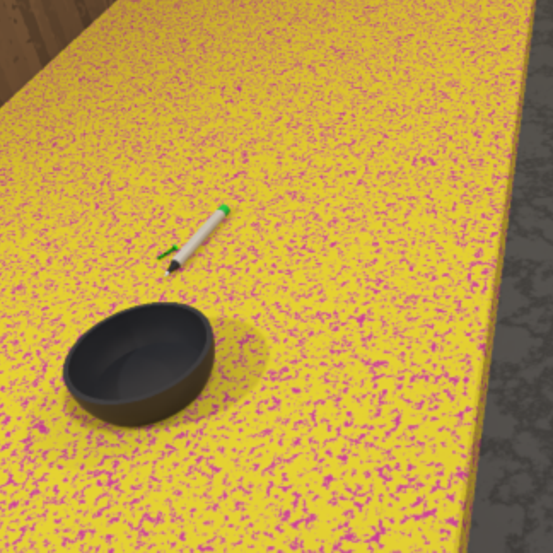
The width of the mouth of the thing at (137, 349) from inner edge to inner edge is 9.0 cm.
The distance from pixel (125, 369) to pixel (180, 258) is 11.7 cm.
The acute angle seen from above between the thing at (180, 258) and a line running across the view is 63 degrees.
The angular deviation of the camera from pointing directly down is 55 degrees.
